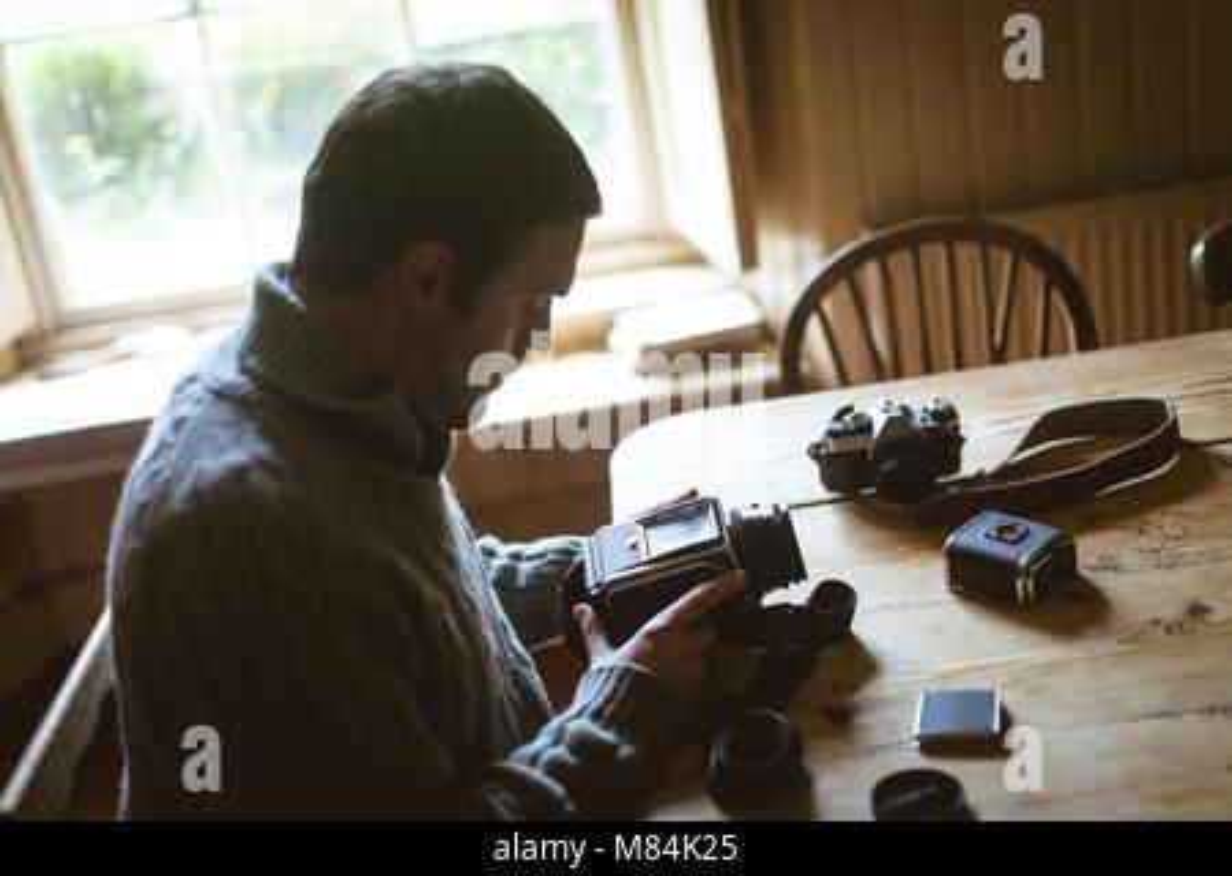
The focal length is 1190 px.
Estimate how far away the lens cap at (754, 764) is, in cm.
87.3
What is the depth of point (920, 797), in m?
0.813
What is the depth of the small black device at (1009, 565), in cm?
106.1
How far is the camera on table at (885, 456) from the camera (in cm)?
127.2
